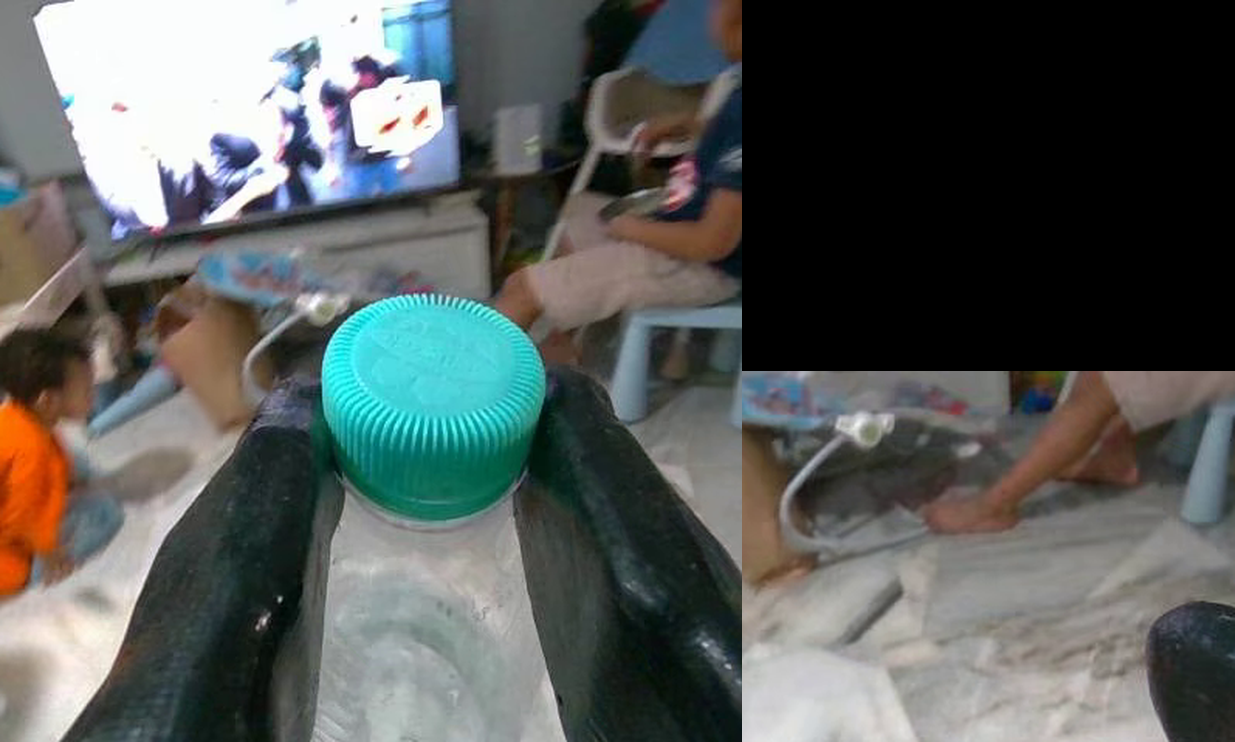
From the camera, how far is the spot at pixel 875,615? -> Approx. 1.36 metres.
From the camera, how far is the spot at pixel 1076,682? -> Approx. 1.18 metres.
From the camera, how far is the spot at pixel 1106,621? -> Approx. 1.31 metres.
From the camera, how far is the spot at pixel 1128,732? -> Approx. 1.09 metres.
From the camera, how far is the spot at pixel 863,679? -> Approx. 1.21 metres.
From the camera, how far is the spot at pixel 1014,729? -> Approx. 1.10 metres.
